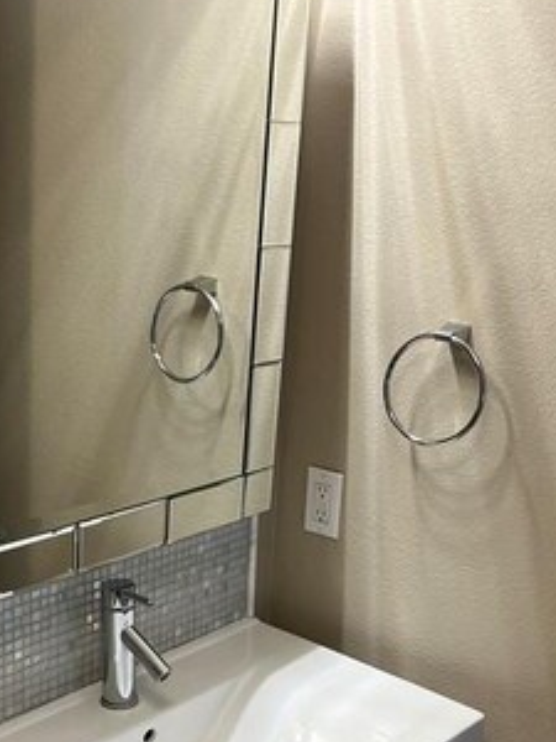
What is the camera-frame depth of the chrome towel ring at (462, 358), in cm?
174.7
